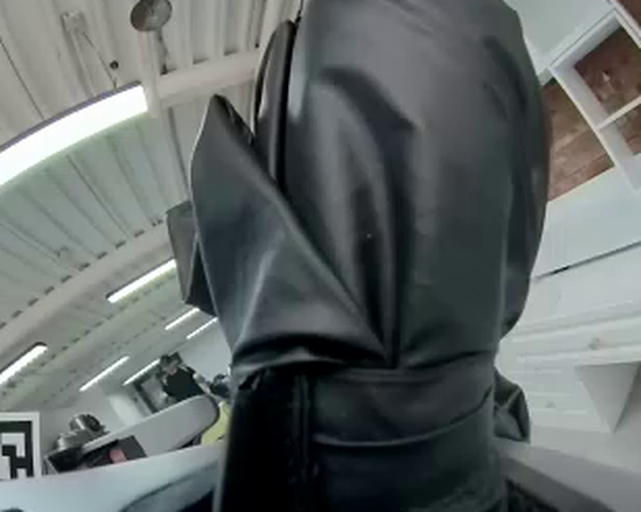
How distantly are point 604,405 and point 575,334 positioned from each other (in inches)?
25.37

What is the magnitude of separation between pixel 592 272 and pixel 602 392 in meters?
0.57

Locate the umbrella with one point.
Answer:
(380, 189)

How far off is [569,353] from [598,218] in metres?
0.55

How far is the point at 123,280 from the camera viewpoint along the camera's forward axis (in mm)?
3705

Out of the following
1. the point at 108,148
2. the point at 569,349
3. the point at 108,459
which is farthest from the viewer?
the point at 108,148

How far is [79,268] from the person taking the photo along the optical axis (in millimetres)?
3190

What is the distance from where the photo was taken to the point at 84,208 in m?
2.54

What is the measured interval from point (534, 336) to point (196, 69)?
2498mm

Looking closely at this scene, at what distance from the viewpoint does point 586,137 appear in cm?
98.3

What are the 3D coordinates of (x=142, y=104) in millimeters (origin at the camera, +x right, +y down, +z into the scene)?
(-1045, -875, 1663)

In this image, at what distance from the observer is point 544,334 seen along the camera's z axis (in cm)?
61.5

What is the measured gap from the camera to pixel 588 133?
3.176 ft

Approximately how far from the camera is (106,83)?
5.782 ft

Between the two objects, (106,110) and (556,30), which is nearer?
(556,30)

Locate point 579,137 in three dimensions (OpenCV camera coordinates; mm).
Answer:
(1054, -523, 1006)

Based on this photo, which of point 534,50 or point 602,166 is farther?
point 602,166

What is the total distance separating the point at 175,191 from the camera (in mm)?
3295
